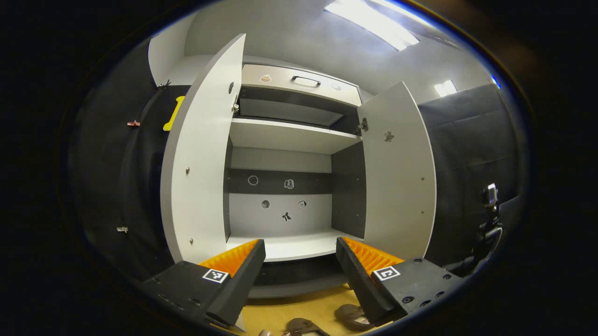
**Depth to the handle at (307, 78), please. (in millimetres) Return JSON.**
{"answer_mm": 469}

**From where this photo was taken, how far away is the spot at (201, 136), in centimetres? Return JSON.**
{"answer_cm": 17.6}

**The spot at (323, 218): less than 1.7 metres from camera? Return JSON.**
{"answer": true}

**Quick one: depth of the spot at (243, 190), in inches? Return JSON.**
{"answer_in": 24.2}

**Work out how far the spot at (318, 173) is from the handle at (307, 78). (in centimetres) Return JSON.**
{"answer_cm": 49.5}

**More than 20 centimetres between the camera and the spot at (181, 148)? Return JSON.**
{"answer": false}

